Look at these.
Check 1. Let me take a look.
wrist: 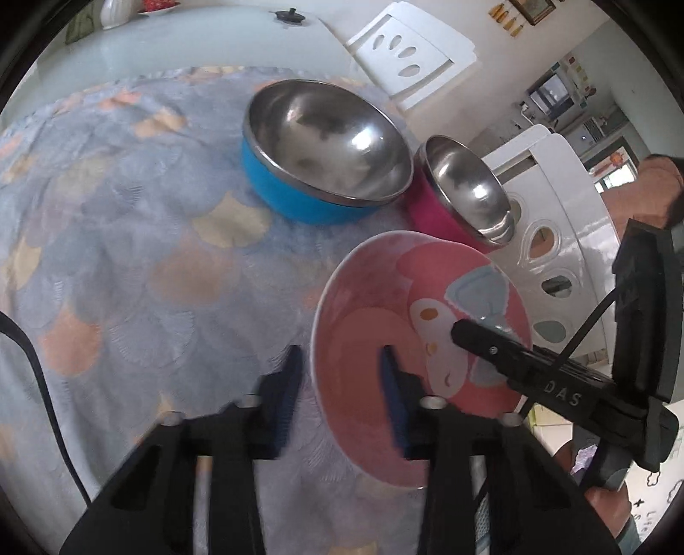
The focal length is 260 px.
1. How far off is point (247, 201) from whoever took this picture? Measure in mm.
175 millimeters
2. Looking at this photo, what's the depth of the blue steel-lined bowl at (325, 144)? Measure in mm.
178 millimeters
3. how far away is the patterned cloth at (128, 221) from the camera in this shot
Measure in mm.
133 millimeters
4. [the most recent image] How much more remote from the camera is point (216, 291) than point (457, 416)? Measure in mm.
78 millimeters
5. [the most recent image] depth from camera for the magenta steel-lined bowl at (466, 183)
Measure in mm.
226 millimeters
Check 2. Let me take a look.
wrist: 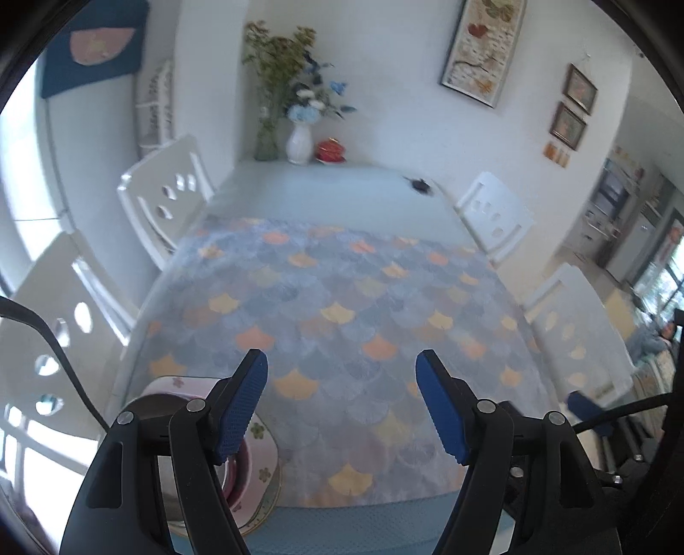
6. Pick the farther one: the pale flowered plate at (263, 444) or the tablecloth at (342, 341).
the tablecloth
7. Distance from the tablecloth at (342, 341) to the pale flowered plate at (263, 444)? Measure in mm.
202 millimeters
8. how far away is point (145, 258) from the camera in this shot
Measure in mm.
1075 millimeters
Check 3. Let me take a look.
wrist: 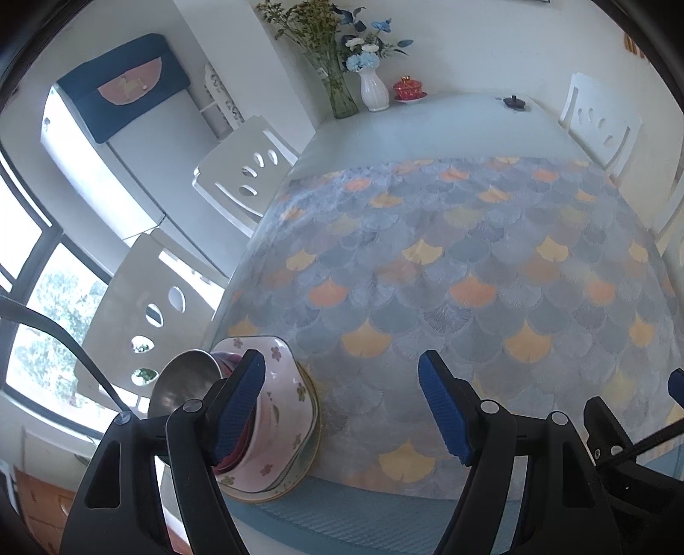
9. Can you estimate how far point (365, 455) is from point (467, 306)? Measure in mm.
199 millimeters
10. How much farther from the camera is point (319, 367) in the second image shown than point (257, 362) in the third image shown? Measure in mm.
252 millimeters
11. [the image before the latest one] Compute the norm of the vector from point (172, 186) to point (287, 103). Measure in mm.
490 millimeters
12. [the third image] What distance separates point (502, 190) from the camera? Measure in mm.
363 millimeters
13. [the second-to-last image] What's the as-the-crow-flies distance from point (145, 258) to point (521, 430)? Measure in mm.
1475 millimeters
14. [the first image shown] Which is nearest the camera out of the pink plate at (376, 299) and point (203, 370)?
point (203, 370)
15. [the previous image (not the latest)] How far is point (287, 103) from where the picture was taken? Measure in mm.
741 millimeters
